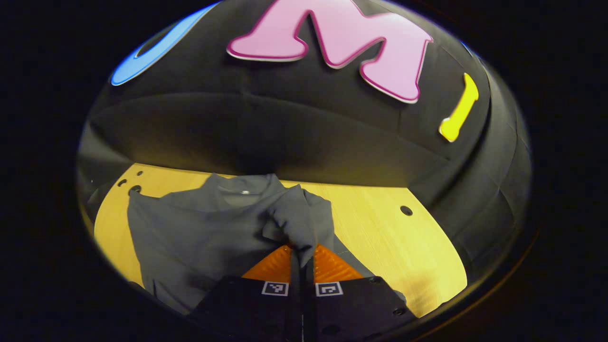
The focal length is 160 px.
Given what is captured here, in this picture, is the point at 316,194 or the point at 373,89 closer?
the point at 373,89

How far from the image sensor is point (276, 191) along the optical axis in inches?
14.43

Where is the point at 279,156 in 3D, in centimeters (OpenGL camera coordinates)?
(-5.3, 4.5, -33.2)

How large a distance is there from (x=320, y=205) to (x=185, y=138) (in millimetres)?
357

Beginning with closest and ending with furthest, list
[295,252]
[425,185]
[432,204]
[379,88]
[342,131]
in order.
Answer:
[295,252] → [379,88] → [342,131] → [425,185] → [432,204]

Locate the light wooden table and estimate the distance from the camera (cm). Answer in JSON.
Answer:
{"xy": [403, 242], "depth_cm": 29.2}

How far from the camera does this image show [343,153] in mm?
338

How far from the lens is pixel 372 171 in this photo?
0.405 m

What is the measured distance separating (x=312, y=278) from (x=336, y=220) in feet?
0.898

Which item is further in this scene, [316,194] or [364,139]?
[316,194]

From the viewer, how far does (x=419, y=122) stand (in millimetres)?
266

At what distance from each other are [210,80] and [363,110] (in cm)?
27.9

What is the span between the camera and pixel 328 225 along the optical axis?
28.8 cm

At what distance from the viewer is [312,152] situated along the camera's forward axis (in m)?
0.329

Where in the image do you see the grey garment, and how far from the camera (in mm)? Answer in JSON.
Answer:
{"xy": [199, 237], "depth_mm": 200}

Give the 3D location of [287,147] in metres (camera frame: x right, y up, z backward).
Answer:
(-0.033, 0.064, -0.311)

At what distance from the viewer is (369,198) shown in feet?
1.426

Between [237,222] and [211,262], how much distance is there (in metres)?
0.100

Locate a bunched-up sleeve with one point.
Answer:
[299, 219]

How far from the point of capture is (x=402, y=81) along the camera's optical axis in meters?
0.189
